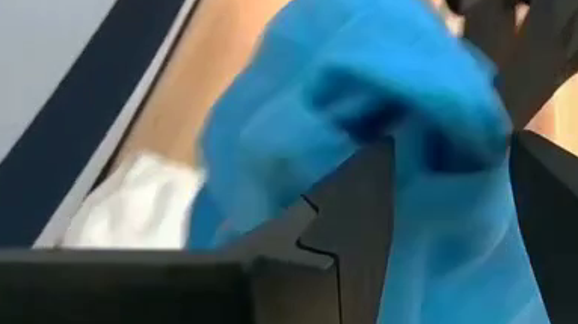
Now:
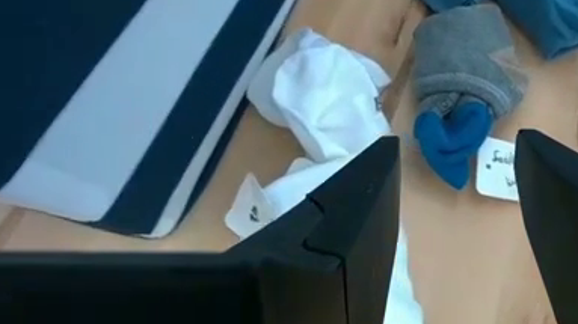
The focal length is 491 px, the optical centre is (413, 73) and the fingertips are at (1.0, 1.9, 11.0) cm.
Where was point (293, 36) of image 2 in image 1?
[125, 164]
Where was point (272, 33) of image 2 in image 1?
[100, 162]
